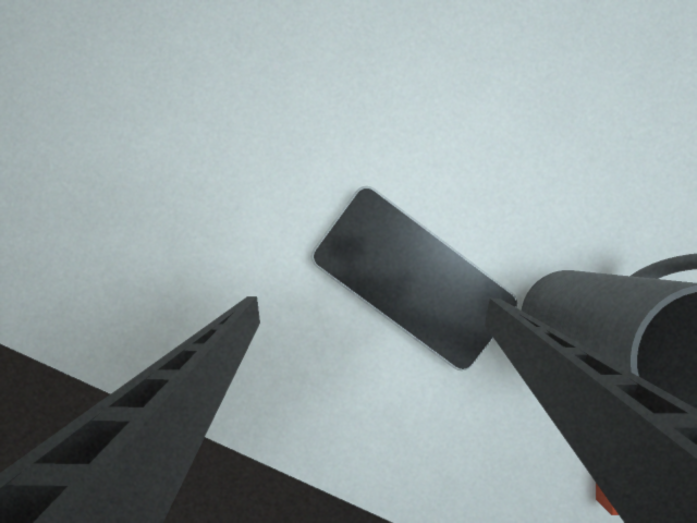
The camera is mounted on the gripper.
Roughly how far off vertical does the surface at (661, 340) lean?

0°

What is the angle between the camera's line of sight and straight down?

3°

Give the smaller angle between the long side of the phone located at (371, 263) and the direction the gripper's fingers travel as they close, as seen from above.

36°

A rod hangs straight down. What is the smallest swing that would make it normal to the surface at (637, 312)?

90°

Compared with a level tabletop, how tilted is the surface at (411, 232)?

0°

